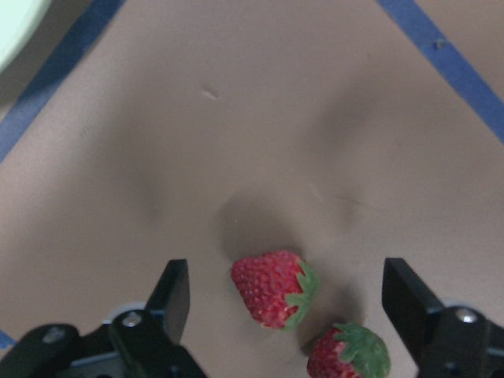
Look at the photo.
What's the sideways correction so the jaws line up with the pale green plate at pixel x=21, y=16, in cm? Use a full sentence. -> The left/right displacement of the pale green plate at pixel x=21, y=16 relative to the tool tip is 8.7 centimeters to the left.
